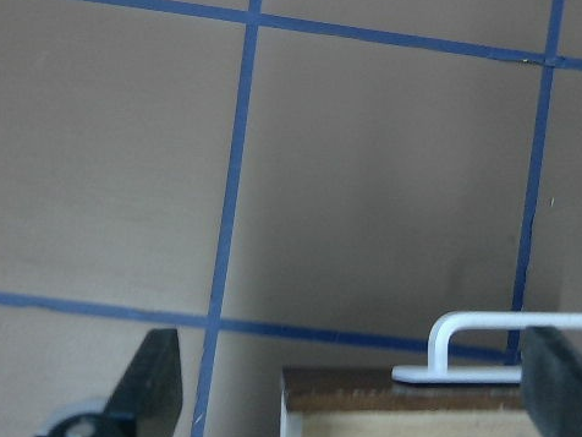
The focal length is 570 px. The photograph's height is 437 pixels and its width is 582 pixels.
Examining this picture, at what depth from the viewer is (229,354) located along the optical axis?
1.489ft

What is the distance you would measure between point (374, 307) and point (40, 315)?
25.9 cm

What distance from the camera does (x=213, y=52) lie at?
0.448 meters

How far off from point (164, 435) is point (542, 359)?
0.287 ft

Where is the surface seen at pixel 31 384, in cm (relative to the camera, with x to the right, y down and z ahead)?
(-19.9, 12.7, 45.0)

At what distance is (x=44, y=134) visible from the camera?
0.447m

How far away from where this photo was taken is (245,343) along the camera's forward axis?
1.489 feet

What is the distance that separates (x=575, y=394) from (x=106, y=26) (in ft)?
1.411

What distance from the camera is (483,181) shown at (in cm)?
45.7

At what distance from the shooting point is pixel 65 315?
0.450m

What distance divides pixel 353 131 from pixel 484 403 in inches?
9.44

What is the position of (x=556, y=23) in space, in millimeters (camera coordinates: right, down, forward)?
(218, -160, 456)

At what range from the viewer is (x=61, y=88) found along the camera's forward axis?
0.446m

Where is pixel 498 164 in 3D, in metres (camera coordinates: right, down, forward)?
(0.168, -0.044, 0.457)

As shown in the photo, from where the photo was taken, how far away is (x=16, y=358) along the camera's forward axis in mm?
449

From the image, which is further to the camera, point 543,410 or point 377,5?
point 377,5

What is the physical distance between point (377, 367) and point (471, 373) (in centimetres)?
16.4

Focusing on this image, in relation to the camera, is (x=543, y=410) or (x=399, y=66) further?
(x=399, y=66)

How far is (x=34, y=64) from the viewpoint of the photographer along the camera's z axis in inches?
17.52

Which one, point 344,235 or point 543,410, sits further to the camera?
point 344,235

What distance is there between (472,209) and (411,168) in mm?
60
